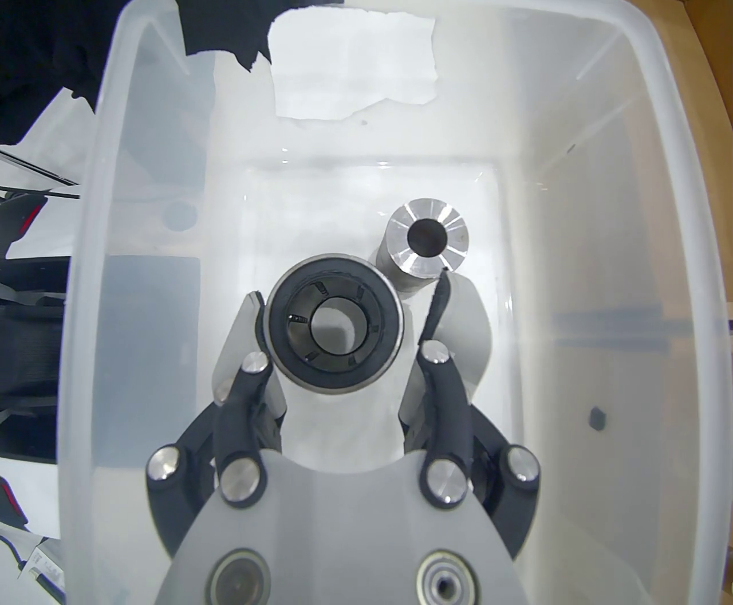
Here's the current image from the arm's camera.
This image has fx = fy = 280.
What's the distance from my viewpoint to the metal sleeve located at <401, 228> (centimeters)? ~12.4 cm
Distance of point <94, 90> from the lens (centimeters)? ~32.7 cm
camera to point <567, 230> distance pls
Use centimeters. ~12.9 cm
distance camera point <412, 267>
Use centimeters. ~12.1 cm
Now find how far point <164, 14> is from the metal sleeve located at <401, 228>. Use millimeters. ~121 mm
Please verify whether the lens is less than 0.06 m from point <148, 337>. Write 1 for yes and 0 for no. 0
